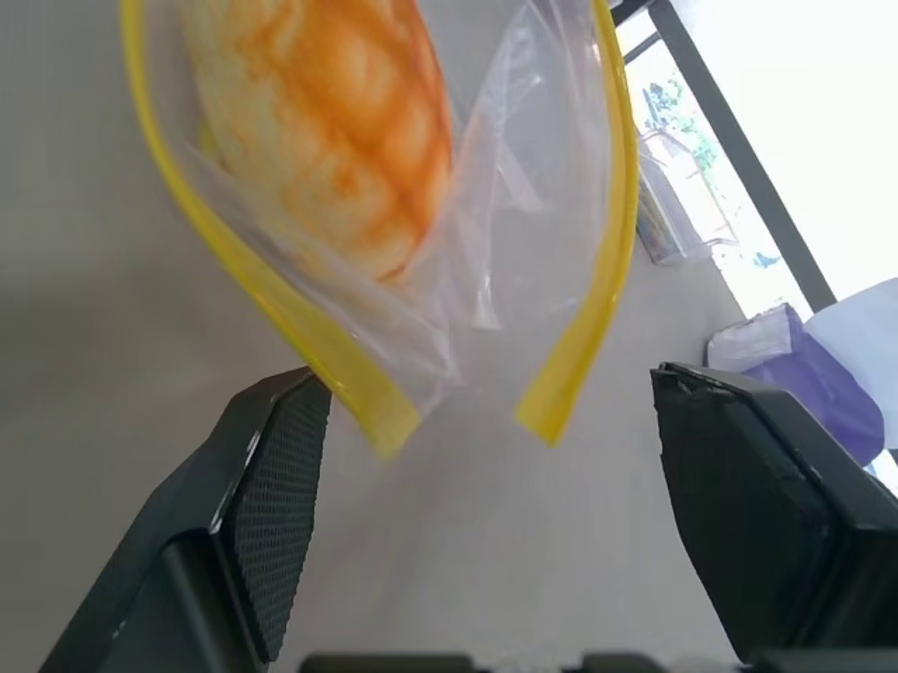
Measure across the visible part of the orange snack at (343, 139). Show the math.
Real size ~ 5.3 cm
Endpoints: (215, 139), (451, 139)
Size in pixels = 451 - 215 = 236 px
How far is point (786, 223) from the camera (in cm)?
74.9
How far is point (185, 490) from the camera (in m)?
0.062
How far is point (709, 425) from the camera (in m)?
0.077
